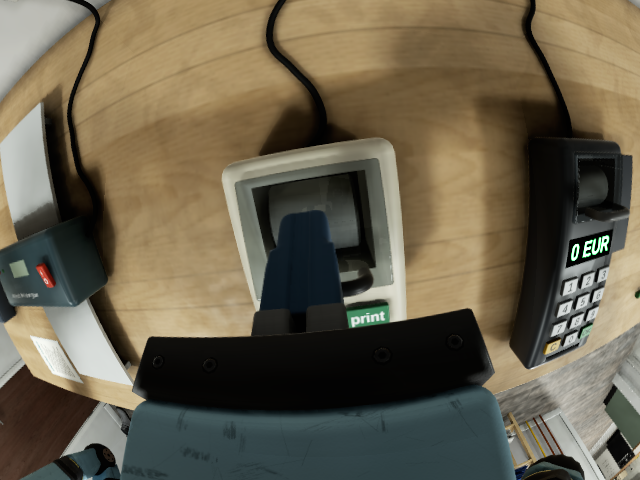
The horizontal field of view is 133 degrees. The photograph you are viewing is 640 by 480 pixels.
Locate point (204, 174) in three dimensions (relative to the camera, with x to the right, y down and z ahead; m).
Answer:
(-0.105, -0.060, 0.232)

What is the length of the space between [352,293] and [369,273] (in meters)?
0.018

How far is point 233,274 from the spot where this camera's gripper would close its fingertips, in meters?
0.158

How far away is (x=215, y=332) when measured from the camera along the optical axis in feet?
0.943

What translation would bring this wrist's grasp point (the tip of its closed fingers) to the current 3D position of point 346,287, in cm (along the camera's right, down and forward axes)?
(1.7, 2.1, 0.1)

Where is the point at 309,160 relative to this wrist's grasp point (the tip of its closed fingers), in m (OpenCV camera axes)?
(-0.002, -0.047, 0.023)

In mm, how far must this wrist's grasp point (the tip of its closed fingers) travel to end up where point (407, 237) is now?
141

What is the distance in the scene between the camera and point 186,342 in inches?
2.69

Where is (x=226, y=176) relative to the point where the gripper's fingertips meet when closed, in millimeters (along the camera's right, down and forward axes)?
(-53, -40, 28)

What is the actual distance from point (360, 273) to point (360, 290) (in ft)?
0.053

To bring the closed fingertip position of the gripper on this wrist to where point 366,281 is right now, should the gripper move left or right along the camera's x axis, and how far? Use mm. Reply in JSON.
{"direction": "right", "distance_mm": 28}

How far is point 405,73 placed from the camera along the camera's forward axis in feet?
0.650

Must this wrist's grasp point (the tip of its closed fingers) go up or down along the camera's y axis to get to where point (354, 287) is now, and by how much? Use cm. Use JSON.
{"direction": "down", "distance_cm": 2.2}

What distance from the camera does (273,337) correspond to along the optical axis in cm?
6.7

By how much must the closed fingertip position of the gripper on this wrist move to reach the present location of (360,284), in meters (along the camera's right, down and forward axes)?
(0.024, 0.020, 0.002)

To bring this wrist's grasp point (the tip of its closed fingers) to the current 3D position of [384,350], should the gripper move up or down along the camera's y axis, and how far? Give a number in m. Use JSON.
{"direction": "down", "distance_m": 0.024}

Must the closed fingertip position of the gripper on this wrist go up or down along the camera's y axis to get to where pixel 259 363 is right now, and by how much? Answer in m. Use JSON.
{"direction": "down", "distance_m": 0.029}

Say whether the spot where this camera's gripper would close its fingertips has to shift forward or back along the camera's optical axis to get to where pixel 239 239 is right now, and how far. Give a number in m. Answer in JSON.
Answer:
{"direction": "forward", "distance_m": 0.041}

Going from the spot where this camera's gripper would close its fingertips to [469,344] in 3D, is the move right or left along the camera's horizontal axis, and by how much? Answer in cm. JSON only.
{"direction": "right", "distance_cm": 4.0}
